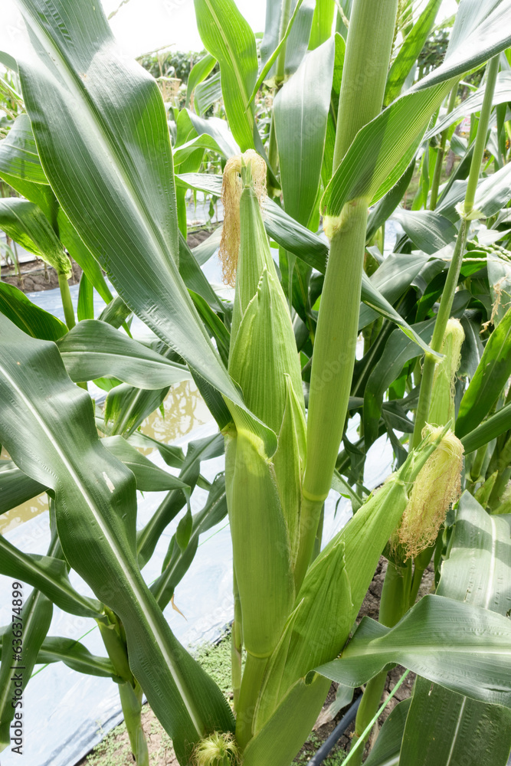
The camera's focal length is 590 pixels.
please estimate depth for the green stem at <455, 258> around 21.0 inches
